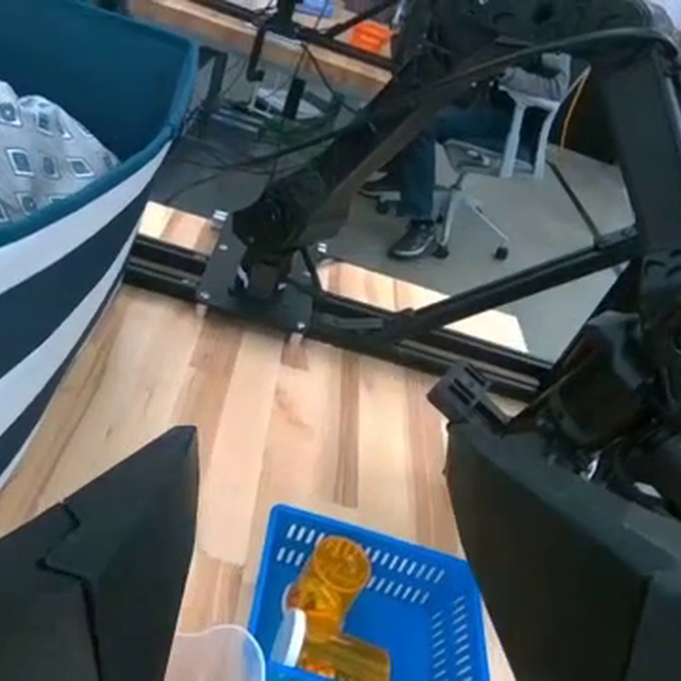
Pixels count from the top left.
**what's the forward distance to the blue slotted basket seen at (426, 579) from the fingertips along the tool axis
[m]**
0.265 metres

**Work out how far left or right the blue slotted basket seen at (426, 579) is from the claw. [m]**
right: 0.098 metres

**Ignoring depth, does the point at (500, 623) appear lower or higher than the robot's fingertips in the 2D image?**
lower

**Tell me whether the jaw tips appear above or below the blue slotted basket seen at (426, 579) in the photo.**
above

